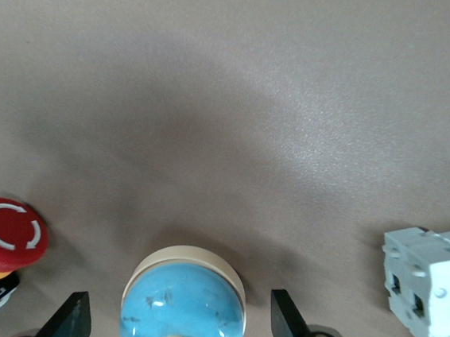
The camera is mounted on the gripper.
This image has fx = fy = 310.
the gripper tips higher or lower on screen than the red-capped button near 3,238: lower
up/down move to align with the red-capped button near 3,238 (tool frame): 39 millimeters up
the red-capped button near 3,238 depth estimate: 135 millimeters
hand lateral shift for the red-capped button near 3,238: 77 millimeters left
